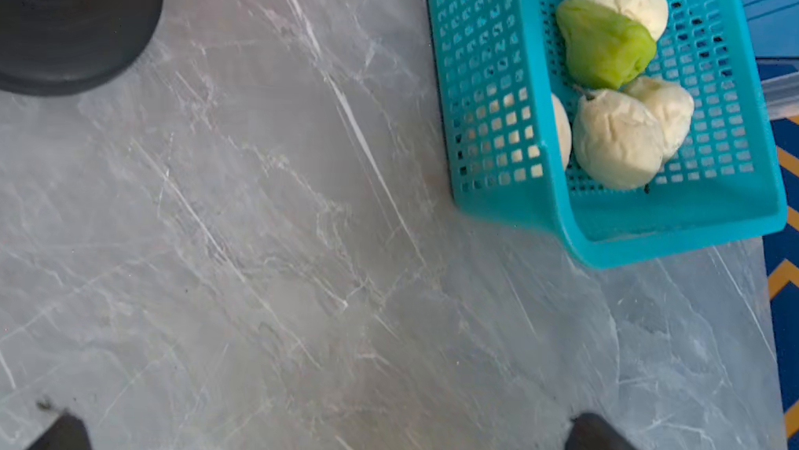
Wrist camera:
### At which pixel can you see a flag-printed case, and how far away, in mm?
I can't find the flag-printed case in this picture.

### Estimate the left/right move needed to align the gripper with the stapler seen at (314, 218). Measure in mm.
I don't see any stapler in this image.

